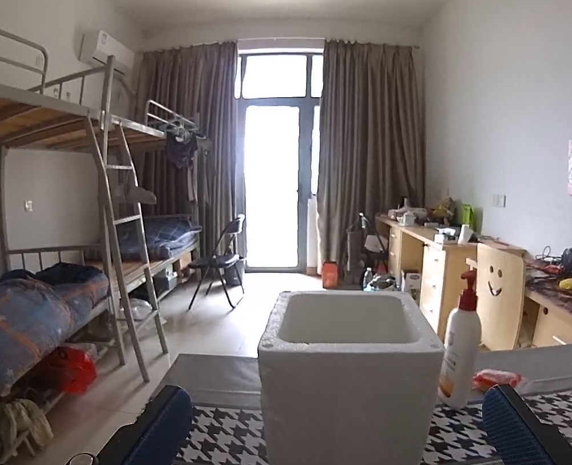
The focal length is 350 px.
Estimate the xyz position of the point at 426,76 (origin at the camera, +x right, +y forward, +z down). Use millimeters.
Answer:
(1507, 3493, -1821)

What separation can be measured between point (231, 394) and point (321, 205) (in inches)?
134.55

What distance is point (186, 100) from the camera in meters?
3.74

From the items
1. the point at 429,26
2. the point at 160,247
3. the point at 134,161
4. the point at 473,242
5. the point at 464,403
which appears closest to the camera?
the point at 464,403

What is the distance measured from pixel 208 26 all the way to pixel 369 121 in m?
2.24

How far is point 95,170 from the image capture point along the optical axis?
3222 millimetres

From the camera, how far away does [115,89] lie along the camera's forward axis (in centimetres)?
339.6

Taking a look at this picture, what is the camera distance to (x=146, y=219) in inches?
145.43

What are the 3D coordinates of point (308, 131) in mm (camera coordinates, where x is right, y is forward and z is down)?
(226, 3919, -1155)

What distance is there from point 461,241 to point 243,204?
2593 millimetres

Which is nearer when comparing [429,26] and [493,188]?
[493,188]

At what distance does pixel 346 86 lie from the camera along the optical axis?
11.998 ft

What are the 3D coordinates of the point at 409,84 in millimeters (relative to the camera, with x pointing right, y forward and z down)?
(1341, 3620, -1747)

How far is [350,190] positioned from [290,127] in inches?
40.03

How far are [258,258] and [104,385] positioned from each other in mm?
2603

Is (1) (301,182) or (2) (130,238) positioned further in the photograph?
(1) (301,182)

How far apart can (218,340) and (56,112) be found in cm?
178.7

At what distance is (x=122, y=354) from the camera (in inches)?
75.87

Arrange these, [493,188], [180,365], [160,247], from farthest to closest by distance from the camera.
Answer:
[160,247]
[493,188]
[180,365]

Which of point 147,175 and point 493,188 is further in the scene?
point 147,175

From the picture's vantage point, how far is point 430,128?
11.440 ft

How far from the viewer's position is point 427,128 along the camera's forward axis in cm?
356.7

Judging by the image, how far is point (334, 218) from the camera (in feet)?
12.58
